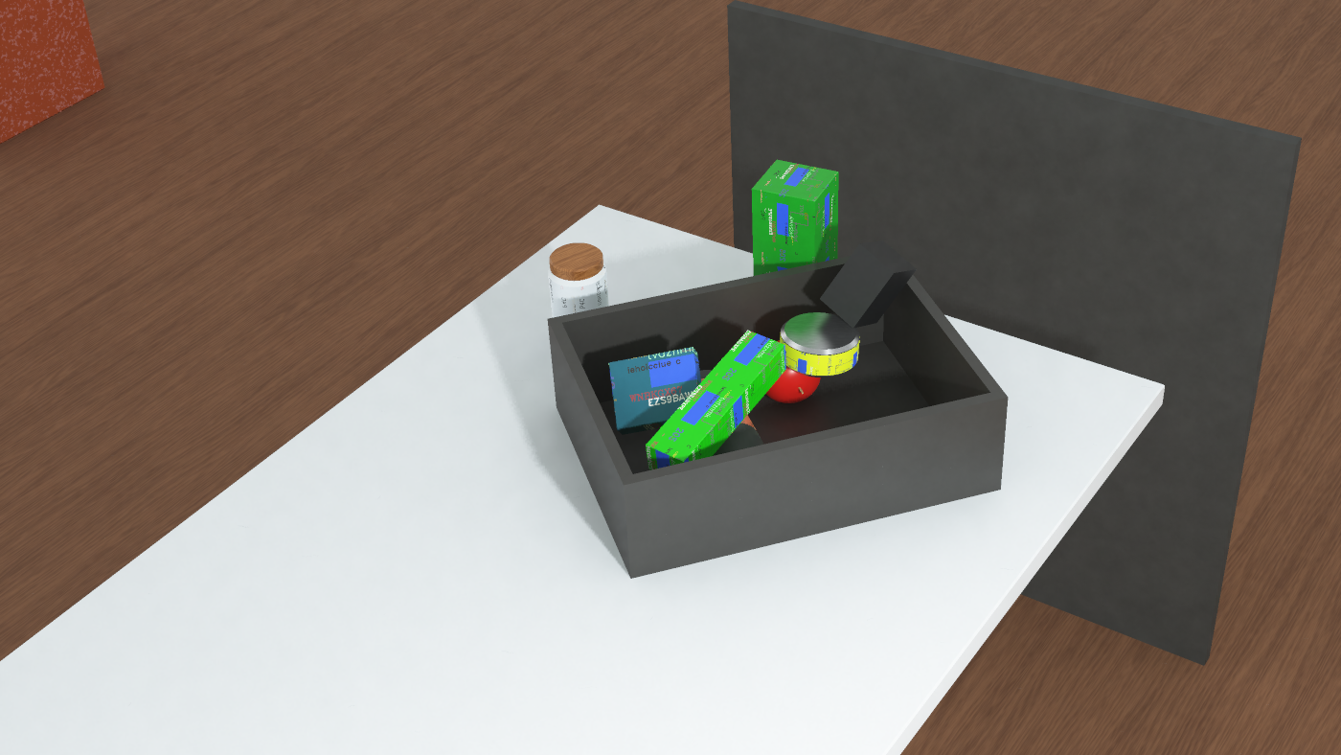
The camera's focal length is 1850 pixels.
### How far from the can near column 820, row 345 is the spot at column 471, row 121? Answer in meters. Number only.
2.33

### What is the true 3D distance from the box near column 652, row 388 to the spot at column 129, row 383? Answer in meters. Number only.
1.74

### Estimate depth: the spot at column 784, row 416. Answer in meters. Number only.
2.03

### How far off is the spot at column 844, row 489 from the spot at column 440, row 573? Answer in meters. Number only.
0.41

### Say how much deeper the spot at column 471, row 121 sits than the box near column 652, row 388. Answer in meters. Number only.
2.21

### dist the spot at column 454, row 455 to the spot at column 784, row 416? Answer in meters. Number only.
0.36

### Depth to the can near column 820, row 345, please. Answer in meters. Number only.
1.95

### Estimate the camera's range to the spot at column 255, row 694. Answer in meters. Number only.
1.72

